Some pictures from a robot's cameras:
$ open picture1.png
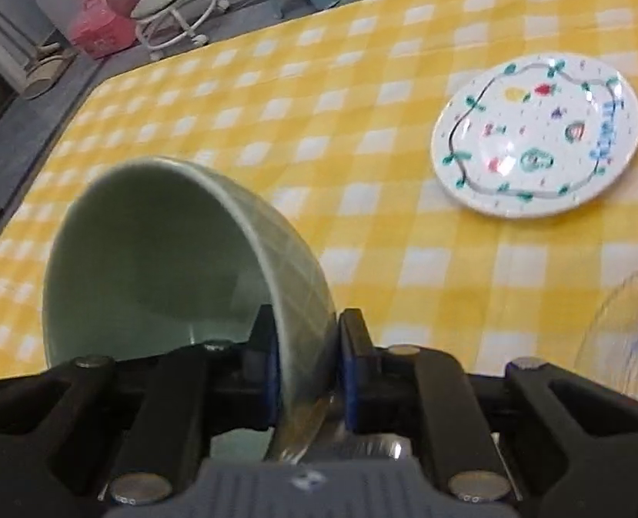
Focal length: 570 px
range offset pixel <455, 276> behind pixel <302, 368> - 23 centimeters
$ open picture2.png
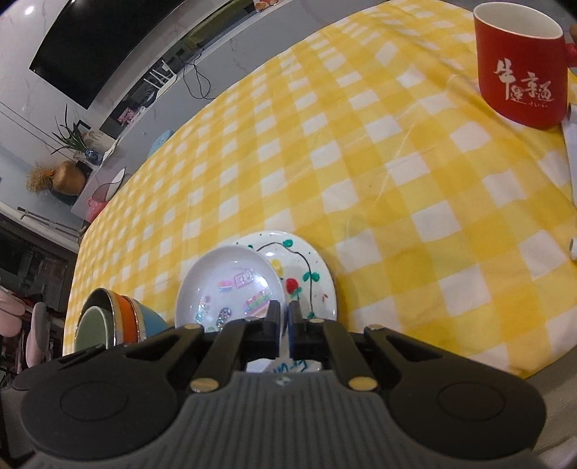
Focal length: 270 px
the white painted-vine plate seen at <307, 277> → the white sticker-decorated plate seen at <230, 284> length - 5 centimeters
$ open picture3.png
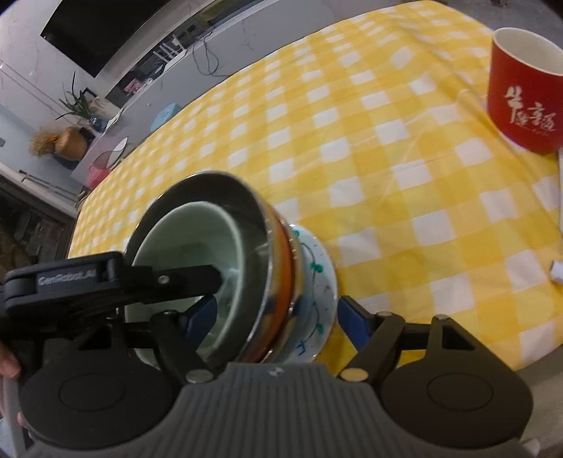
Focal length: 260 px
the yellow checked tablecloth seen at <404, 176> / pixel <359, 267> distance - 9 centimeters
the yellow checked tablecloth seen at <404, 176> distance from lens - 21 centimeters
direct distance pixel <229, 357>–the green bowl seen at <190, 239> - 8 centimeters
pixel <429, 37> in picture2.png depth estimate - 24 centimeters
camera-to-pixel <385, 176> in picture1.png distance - 41 centimeters
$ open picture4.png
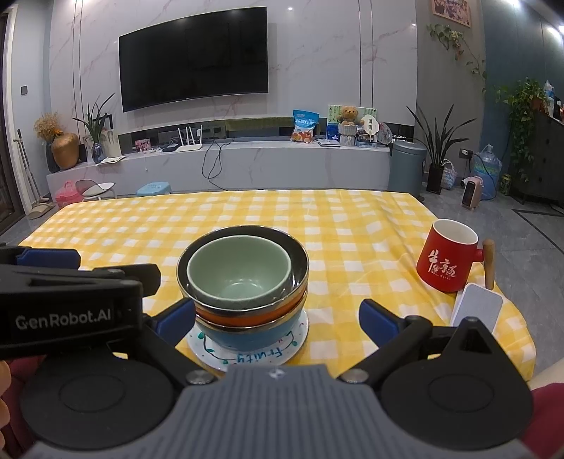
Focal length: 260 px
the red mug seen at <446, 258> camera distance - 32 centimeters
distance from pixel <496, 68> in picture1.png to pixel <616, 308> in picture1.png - 21 centimeters
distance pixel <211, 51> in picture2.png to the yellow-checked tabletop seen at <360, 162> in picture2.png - 156 centimeters
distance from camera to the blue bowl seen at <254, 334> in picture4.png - 22 centimeters
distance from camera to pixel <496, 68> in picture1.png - 40 centimeters
